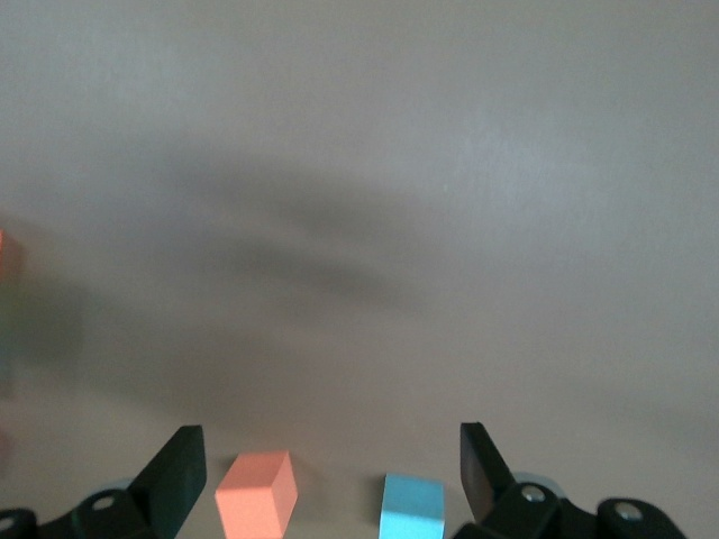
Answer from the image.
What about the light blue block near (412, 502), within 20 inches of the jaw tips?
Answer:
Yes.
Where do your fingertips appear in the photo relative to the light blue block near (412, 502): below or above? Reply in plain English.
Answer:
In the photo, the fingertips are above the light blue block near (412, 502).
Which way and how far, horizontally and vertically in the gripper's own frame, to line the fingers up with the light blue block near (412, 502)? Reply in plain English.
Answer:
Go 2.5 inches to the right and 7.9 inches down.
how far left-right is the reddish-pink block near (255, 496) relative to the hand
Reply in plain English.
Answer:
Approximately 3.6 inches to the left.
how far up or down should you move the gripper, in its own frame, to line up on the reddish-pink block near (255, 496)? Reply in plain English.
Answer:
It's 7.5 inches down in the gripper's frame.
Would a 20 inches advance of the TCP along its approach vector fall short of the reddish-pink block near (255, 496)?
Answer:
No.
